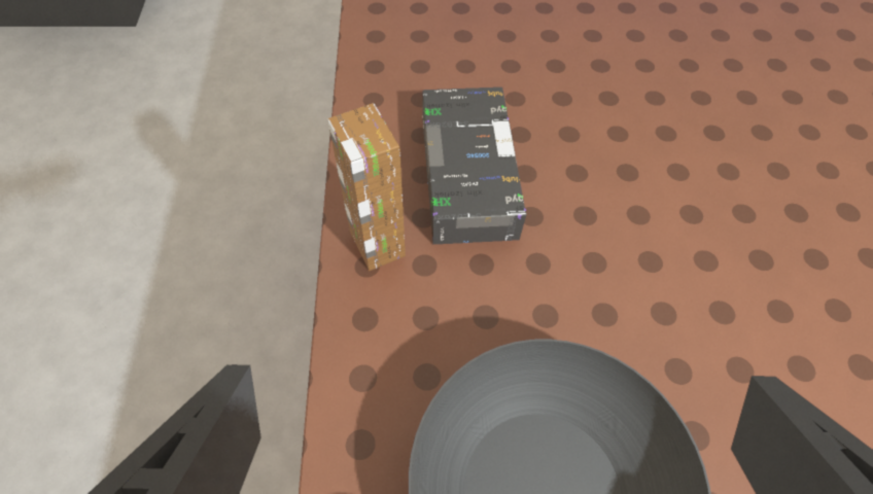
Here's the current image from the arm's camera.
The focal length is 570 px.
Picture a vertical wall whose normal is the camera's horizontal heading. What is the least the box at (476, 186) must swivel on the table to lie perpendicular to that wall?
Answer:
6 deg
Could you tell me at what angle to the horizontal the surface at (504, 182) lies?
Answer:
0 deg
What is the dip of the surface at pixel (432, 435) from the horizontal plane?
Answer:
60 deg
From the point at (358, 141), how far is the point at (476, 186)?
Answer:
0.157 m
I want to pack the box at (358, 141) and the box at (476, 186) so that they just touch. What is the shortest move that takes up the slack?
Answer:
0.030 m
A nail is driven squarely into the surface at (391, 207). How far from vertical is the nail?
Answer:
90 deg
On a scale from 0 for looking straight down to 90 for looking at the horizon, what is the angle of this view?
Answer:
31 deg
